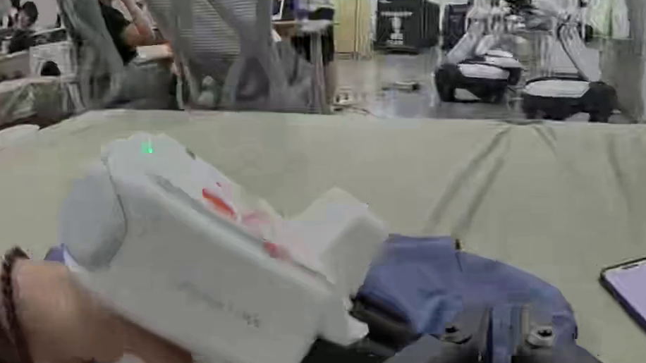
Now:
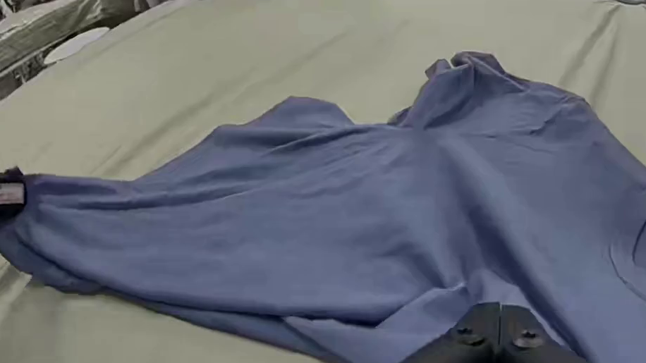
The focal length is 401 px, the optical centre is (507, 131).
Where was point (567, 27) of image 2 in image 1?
[459, 150]
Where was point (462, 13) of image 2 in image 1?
[364, 141]
